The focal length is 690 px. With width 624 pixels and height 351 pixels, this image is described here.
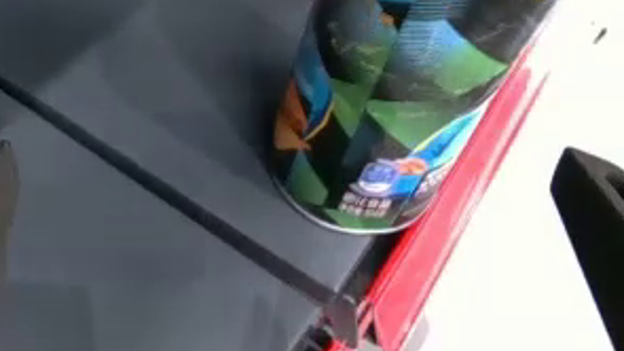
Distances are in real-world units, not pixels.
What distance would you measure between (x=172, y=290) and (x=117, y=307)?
0.75 inches

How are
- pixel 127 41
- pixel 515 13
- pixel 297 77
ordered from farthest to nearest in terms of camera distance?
pixel 127 41 > pixel 297 77 > pixel 515 13

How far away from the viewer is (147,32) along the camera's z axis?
290mm

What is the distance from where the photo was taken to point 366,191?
232 millimetres

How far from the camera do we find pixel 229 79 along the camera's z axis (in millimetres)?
284

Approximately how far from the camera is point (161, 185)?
0.25m

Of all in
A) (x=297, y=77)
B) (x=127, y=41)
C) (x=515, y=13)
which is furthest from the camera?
(x=127, y=41)

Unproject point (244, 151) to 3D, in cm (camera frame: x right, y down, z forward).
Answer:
(-2.7, -0.9, 26.6)

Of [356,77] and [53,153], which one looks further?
[53,153]

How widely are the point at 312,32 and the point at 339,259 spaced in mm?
83

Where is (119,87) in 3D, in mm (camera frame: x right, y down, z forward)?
(-77, -35, 271)

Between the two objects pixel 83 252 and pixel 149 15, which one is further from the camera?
pixel 149 15

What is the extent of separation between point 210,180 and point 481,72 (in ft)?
0.36

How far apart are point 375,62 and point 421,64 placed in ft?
0.04

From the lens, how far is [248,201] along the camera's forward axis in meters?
0.25

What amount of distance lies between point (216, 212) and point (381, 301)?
2.60 inches

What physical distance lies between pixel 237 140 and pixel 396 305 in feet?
0.28

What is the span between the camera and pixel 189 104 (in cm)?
27.3

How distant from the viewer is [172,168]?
0.26m

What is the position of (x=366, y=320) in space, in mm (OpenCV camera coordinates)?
(18, 50, 242)

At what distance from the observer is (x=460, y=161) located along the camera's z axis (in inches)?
11.14

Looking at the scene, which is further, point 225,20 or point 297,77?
point 225,20

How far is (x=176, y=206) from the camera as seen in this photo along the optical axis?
0.819 ft
